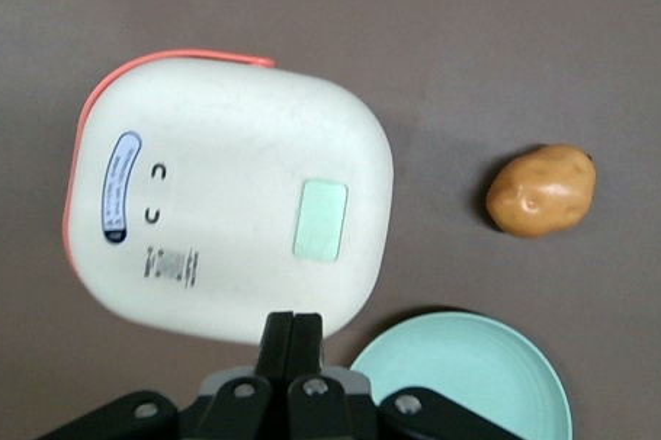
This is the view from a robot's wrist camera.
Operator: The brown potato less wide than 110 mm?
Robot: yes
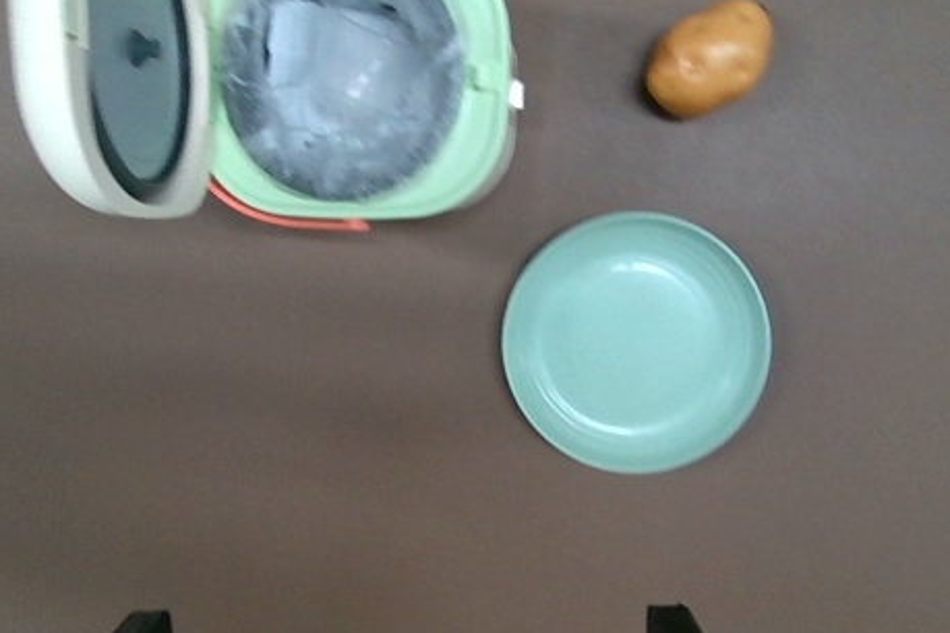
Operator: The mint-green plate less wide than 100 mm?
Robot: no
